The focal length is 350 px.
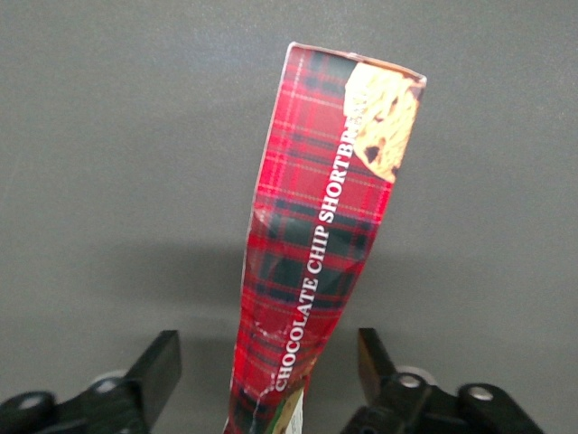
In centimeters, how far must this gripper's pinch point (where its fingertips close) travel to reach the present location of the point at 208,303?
5.2

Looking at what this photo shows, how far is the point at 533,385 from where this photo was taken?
215 mm

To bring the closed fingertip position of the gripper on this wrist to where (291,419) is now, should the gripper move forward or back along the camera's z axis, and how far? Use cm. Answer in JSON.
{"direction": "back", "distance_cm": 3.4}

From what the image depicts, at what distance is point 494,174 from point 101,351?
247 millimetres

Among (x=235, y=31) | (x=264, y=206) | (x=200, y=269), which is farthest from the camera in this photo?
(x=200, y=269)

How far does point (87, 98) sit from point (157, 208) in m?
0.067

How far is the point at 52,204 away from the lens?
0.625 feet

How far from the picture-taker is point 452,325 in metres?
0.207

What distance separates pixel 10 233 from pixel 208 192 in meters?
0.113

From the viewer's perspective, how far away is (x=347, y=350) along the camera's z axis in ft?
0.685

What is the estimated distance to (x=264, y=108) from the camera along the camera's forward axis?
18.3 centimetres

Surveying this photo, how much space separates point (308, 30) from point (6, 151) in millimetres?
171

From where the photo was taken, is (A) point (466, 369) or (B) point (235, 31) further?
(A) point (466, 369)

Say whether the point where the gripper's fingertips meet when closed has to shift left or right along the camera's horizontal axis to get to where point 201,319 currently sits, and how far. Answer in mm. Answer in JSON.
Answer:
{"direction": "left", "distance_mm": 40}

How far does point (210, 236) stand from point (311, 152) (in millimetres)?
104

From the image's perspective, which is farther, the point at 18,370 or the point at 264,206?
the point at 18,370

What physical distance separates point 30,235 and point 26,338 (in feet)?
0.204

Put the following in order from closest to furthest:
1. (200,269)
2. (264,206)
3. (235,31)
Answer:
(264,206) < (235,31) < (200,269)

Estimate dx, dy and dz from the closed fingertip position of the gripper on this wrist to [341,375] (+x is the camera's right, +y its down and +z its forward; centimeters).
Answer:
(4.3, 4.1, 4.8)

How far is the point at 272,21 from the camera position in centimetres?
17.6

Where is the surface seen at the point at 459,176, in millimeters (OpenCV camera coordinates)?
(92, -25, 192)

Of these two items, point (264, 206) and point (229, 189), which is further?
point (229, 189)

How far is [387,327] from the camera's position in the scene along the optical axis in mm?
207

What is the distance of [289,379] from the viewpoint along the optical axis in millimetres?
121

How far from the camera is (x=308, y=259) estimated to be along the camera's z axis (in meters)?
0.113

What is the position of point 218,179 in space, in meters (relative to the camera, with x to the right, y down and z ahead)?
(-0.040, -0.023, 0.189)

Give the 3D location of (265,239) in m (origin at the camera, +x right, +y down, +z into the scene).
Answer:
(-0.009, 0.006, 0.115)
